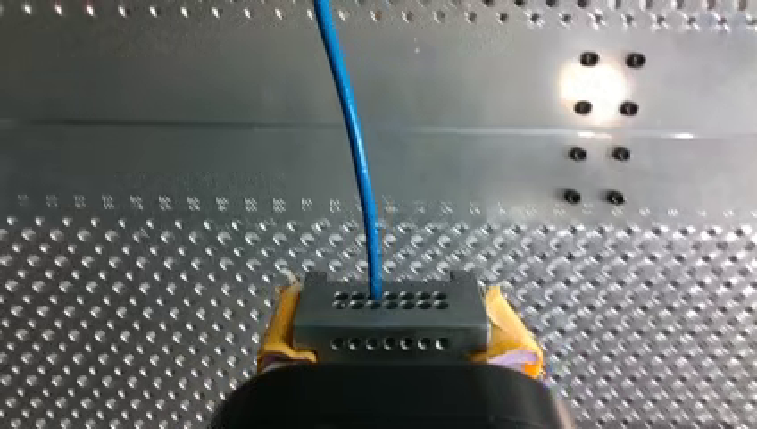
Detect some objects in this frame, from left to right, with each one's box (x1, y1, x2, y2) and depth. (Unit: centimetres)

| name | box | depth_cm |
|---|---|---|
| black bolt | [562, 189, 582, 204] | 37.4 |
| black bolt | [568, 147, 587, 161] | 36.4 |
| black bolt | [573, 100, 593, 114] | 35.8 |
| black bolt | [580, 52, 600, 66] | 34.9 |
| black bolt | [605, 191, 625, 206] | 37.4 |
| black bolt | [612, 147, 630, 161] | 36.5 |
| black bolt | [620, 102, 639, 116] | 35.9 |
| black bolt | [625, 52, 646, 68] | 34.9 |

